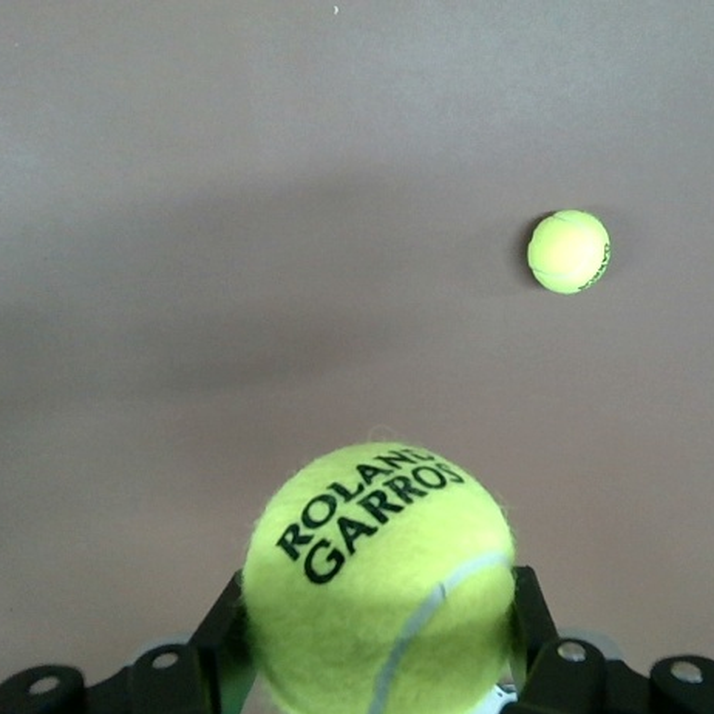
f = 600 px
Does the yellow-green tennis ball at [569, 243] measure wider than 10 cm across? no
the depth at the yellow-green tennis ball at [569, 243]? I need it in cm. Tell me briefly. Roughly 47.4 cm from the viewpoint.
